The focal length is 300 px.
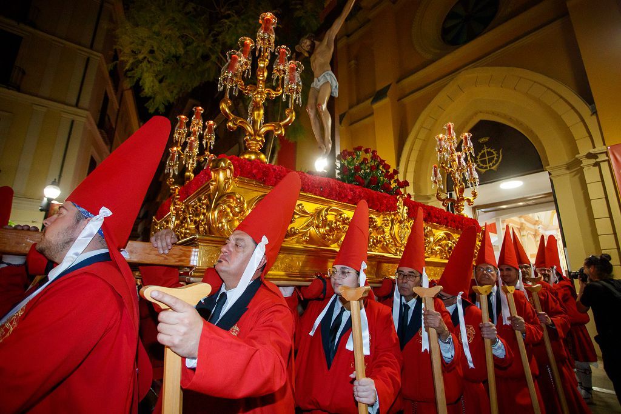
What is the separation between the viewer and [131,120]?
733 inches

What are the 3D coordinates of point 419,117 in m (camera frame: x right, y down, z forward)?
(3.14, -2.56, 8.55)

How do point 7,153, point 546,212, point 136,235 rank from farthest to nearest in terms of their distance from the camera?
point 546,212, point 136,235, point 7,153

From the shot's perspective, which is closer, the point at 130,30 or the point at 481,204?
the point at 130,30

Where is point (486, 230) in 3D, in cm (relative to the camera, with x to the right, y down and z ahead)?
(185, 24, 313)

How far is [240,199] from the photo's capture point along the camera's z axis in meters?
2.18

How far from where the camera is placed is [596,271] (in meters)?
3.60

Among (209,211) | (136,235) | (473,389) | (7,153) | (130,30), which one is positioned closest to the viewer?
(209,211)

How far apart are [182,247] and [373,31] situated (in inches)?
428

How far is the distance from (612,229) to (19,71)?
16226 millimetres

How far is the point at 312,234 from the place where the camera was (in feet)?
8.33

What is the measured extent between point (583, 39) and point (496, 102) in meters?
1.88

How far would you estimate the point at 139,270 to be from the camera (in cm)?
228

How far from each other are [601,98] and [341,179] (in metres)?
5.65

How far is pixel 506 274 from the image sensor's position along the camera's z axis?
346cm

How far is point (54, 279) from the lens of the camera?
3.64ft

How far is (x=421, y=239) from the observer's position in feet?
8.27

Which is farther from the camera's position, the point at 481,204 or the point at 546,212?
the point at 546,212

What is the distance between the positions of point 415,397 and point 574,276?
4.18 m

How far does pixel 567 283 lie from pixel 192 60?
853cm

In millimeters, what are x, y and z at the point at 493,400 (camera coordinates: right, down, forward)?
(1319, 1396, 2143)

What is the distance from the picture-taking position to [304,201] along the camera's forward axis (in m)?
2.57

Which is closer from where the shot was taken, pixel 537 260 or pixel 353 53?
pixel 537 260
